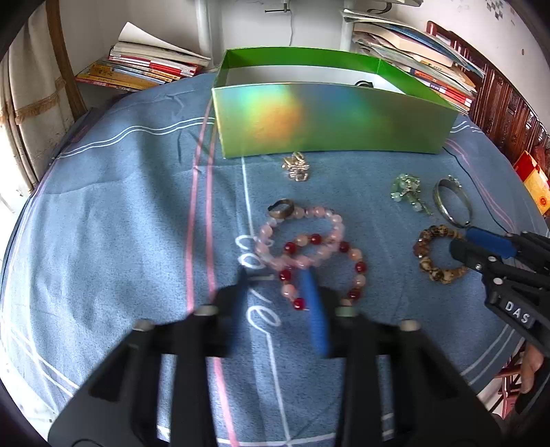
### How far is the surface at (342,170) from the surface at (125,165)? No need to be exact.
23 centimeters

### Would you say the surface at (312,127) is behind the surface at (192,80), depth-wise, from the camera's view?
No

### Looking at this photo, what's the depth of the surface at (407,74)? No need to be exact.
22 centimeters

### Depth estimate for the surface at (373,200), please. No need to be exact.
17 centimeters

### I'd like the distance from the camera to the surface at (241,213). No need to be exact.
16 centimeters

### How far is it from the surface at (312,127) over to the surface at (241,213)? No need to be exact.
10 centimeters

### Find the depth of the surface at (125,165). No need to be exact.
19 centimeters

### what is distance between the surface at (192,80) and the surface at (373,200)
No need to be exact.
39 centimeters

